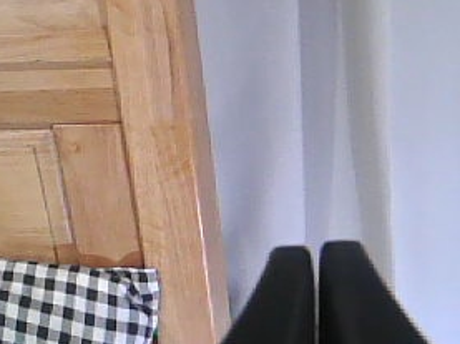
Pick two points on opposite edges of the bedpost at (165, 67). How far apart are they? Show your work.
Actual size ≈ 7.3 cm
Edge pixels: (116, 74), (200, 63)
Size in pixels = √((200 - 116)² + (74 - 63)²) = 85 px
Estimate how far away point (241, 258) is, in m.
0.863
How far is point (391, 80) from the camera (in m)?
0.745
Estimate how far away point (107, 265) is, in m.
0.778
